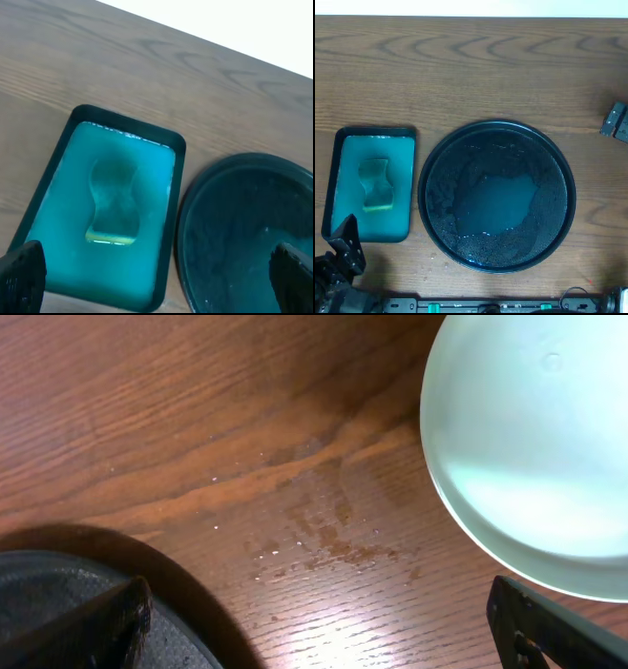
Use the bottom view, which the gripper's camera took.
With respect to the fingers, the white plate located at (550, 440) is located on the right.
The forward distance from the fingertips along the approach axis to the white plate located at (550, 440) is 4.4 inches.
